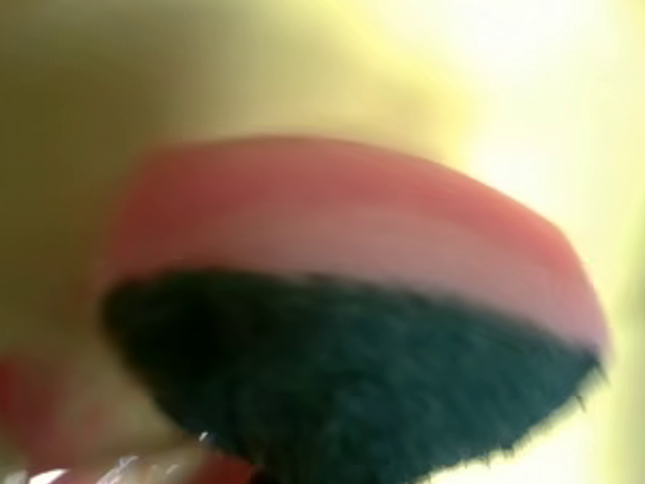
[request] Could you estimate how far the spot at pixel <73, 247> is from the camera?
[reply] The depth is 3.5 in.
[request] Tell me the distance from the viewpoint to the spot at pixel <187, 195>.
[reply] 3.5 in from the camera.
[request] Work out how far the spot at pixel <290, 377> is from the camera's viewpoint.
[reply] Maybe 3.5 in.
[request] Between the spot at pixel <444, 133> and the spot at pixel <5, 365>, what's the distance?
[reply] 2.7 in
